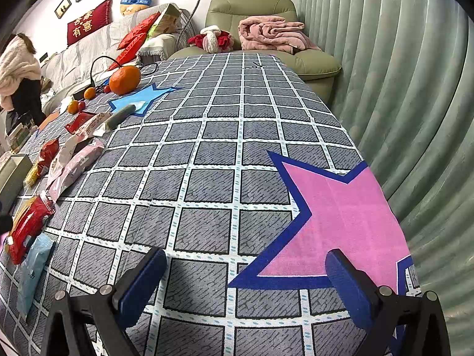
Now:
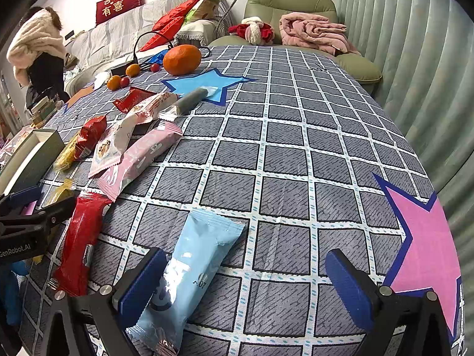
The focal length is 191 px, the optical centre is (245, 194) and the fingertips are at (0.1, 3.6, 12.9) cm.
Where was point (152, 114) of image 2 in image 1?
[88, 133]
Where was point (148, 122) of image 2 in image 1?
[84, 140]
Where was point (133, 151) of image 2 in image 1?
[70, 164]
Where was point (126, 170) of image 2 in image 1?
[63, 179]
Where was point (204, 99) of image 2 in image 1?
[132, 113]
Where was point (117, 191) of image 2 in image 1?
[57, 195]
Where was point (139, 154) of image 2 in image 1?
[72, 166]
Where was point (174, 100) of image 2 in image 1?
[106, 118]
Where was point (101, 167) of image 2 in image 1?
[51, 179]
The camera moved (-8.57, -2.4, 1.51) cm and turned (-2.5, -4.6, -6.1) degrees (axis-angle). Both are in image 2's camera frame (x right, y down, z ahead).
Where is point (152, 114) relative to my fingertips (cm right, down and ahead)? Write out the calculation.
Match in image 1: (88, 133)
Lens distortion: too large to triangulate
Depth ~ 18.5 cm
Right of the camera ~ -10.6 cm
Down from the camera ~ -9.1 cm
Offset = (right, down, depth) - fingertips = (-10.6, -9.1, 18.5) - (0.1, 3.6, 12.9) = (-10.7, -12.7, 5.6) cm
Between the fingers? no
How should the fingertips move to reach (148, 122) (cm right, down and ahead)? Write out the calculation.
Match in image 1: (84, 140)
Lens distortion: too large to triangulate
Depth ~ 19.3 cm
Right of the camera ~ -11.5 cm
Down from the camera ~ -8.5 cm
Offset = (right, down, depth) - fingertips = (-11.5, -8.5, 19.3) - (0.1, 3.6, 12.9) = (-11.6, -12.1, 6.4) cm
Between the fingers? no
